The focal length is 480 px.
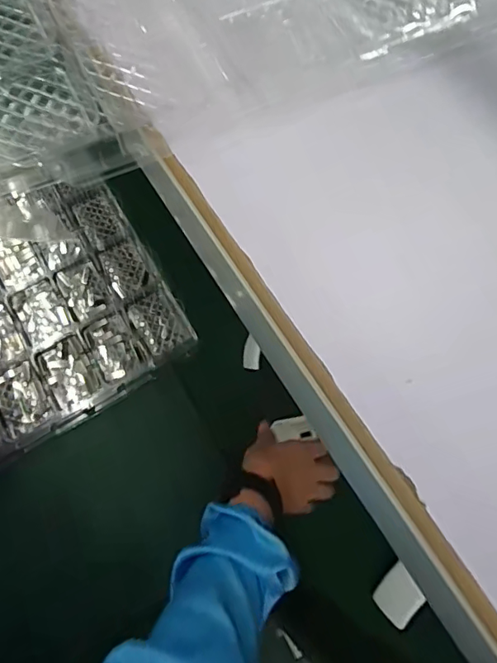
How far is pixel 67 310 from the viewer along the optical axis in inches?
26.58

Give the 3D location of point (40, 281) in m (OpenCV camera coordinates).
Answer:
(-0.310, -0.074, 0.670)

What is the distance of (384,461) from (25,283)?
1.876ft

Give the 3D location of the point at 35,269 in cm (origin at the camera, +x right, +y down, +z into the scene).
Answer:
(-32.1, -9.3, 67.6)

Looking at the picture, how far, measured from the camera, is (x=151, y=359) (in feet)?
2.23

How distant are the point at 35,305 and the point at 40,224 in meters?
0.13

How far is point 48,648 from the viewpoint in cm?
65.6

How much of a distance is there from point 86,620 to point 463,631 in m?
0.53

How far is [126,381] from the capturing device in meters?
0.66

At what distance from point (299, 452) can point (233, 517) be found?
0.13 metres

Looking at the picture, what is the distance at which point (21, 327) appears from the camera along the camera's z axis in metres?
0.66

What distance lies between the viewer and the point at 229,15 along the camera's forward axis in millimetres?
299

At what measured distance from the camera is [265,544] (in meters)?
0.51

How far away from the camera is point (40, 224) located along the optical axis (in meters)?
0.69

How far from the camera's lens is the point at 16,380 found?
63.8cm

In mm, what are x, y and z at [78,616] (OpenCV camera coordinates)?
(-227, 355, 684)

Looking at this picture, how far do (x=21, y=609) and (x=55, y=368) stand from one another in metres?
0.30

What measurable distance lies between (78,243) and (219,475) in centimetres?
40.8
